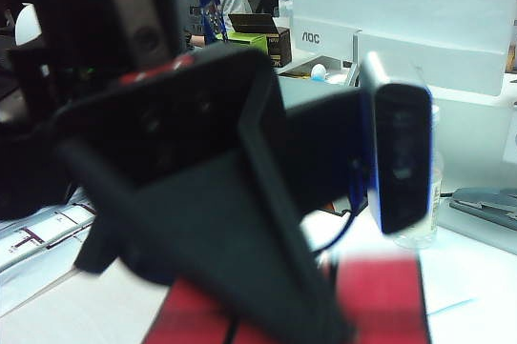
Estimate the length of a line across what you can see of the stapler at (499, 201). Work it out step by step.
Real span ≈ 5.2 cm
Opposite edges: (493, 221), (504, 188)
Span in pixels = sqrt((504 - 493)^2 + (221 - 188)^2) = 35 px
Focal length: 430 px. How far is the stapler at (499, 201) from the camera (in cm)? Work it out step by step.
Distance from the camera = focal length * real span / span in pixels = 430 * 5.2 / 35 = 63.9 cm
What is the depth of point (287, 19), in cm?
116.6
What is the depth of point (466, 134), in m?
0.682
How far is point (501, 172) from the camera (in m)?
0.679
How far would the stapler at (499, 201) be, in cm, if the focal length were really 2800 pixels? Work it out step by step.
Distance from the camera = focal length * real span / span in pixels = 2800 * 5.2 / 35 = 416.0 cm
